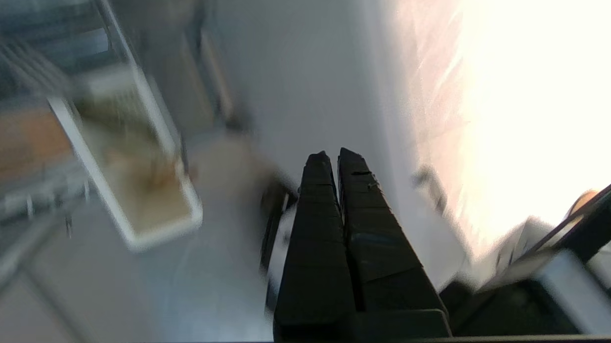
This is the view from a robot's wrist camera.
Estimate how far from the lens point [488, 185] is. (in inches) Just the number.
48.7
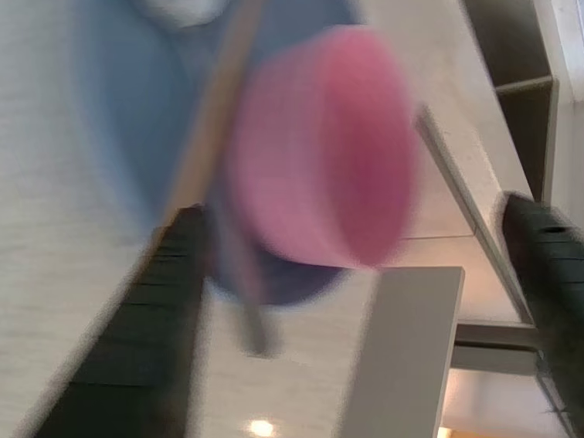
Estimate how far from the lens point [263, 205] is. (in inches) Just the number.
8.3
